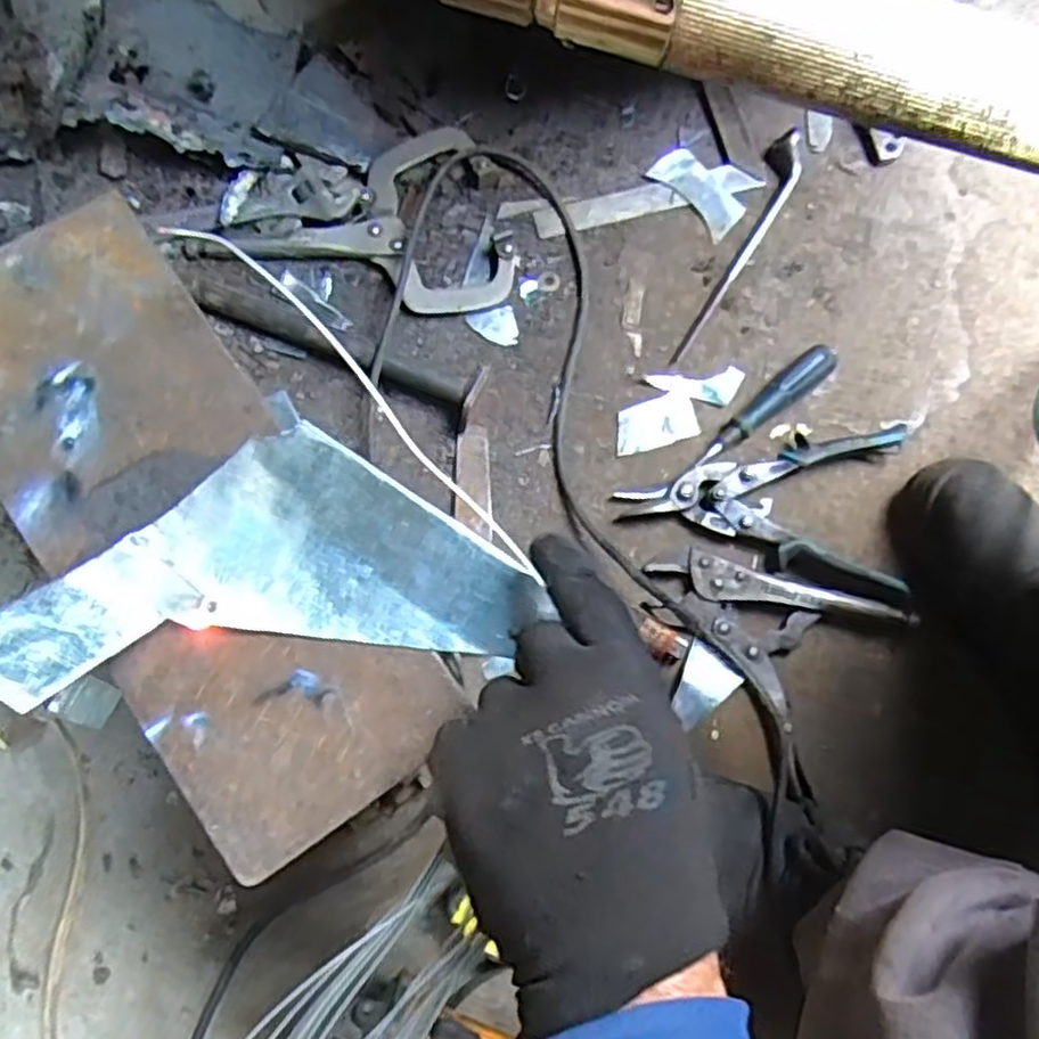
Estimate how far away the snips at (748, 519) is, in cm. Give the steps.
Endpoints: (611, 497), (906, 593)
Physical size ≈ 24.8 cm
Size in the image = √((906 − 611)² + (593 − 497)²) = 310 px
Focal length ≈ 790 px
Distance from the camera = focal length × physical size / size in the image = 790 × 24.8 / 310 = 63.2 cm
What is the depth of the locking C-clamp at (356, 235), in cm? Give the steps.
Endpoints: (248, 254), (513, 256)
Physical size ≈ 22.2 cm
Size in the image = √((513 − 248)² + (256 − 254)²) = 265 px
Distance from the camera = focal length × physical size / size in the image = 790 × 22.2 / 265 = 66.2 cm
